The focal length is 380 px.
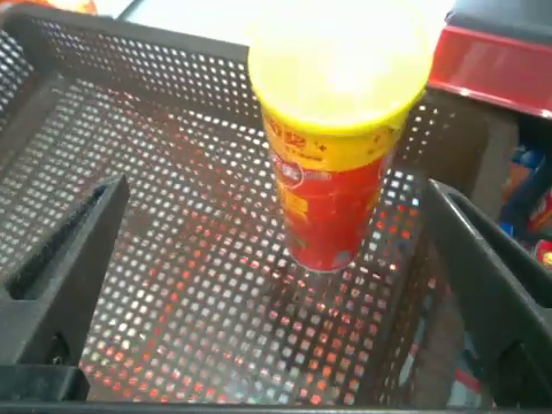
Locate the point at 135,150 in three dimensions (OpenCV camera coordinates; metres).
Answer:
(-0.160, -0.065, 0.414)

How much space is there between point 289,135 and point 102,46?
337 millimetres

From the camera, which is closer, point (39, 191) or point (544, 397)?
point (544, 397)

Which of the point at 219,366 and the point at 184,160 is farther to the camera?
the point at 184,160

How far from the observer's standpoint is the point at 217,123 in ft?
1.352

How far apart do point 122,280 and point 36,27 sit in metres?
0.323

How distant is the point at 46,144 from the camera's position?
43.0 cm

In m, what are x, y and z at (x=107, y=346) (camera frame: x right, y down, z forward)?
(-0.153, 0.127, 0.326)

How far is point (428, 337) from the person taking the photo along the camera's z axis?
0.252 metres

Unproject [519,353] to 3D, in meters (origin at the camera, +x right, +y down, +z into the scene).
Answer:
(0.051, 0.031, 0.083)

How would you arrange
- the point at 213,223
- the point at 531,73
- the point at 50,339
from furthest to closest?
the point at 213,223, the point at 531,73, the point at 50,339

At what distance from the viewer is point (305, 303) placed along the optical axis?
1.095 ft

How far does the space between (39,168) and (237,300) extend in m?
0.287

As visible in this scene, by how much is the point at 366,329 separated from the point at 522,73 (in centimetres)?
22.1

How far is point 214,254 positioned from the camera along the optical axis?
1.178ft

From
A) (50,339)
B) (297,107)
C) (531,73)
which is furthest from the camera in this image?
(531,73)

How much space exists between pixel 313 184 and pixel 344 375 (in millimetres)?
175

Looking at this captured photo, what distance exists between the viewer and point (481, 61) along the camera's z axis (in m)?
0.281

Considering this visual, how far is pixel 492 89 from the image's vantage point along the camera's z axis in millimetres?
289

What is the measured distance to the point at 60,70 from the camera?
1.517 ft

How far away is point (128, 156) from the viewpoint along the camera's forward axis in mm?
412

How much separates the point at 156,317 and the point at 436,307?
0.764ft
